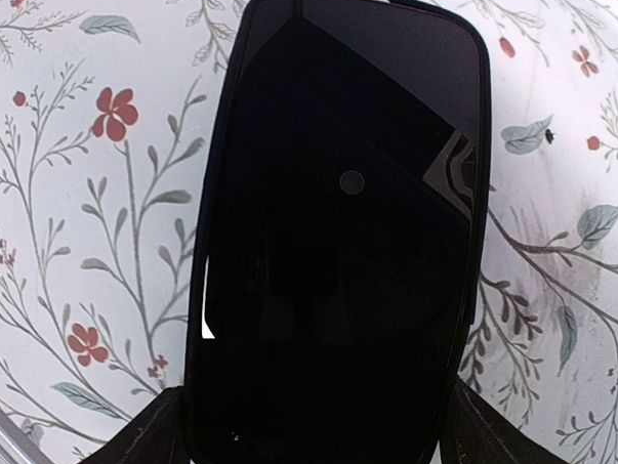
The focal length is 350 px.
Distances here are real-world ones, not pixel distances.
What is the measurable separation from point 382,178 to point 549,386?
0.327 ft

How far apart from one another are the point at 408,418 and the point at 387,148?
0.257 feet

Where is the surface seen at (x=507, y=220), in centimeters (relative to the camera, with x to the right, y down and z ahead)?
(6.3, -0.3, 9.9)

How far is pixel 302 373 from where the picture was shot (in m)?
0.090

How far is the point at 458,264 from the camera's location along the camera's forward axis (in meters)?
0.092

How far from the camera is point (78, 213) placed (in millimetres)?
97

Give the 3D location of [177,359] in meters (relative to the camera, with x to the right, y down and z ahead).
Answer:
(-0.040, 0.039, 0.097)

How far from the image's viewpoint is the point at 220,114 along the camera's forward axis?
92mm

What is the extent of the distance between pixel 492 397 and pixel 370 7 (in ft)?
0.436

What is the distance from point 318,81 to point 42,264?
109 mm

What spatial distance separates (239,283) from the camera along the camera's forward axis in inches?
3.58

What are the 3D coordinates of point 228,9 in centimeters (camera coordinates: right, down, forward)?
(-2.7, -7.3, 9.7)

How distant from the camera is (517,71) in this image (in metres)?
0.099

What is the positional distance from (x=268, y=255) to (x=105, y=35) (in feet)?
0.324

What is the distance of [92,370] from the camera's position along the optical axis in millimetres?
97

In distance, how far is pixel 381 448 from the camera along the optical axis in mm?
90

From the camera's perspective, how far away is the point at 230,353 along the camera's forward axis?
91 mm

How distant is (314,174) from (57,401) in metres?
0.123
